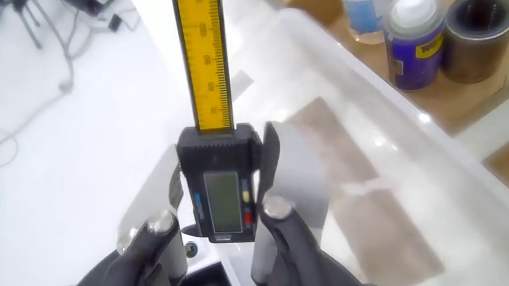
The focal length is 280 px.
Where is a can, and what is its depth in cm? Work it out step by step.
Position in the image: (416, 19)
Edges: (384, 37), (443, 37)
Span in the image = 443 - 384 = 59 px
Actual span ~ 4.4 cm
Depth = focal length * actual span / span in the image = 280 * 4.4 / 59 = 20.9 cm
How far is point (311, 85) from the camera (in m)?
0.349
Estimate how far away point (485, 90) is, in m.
0.246
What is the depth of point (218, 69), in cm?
10.5
